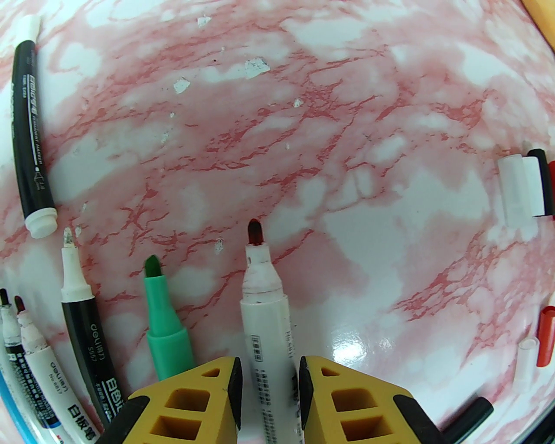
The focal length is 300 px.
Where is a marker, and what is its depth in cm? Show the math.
Position in the image: (265, 305)
Opposite edges: (245, 336), (291, 329)
Apparent span = sqrt((291 - 245)^2 + (336 - 329)^2) = 47 px
Actual span: about 1.4 cm
Distance from the camera = focal length * actual span / apparent span = 300 * 1.4 / 47 = 8.9 cm
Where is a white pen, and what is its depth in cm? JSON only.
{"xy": [43, 363], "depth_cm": 8.1}
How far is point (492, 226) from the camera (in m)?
0.109
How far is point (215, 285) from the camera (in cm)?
9.9
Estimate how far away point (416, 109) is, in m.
0.108
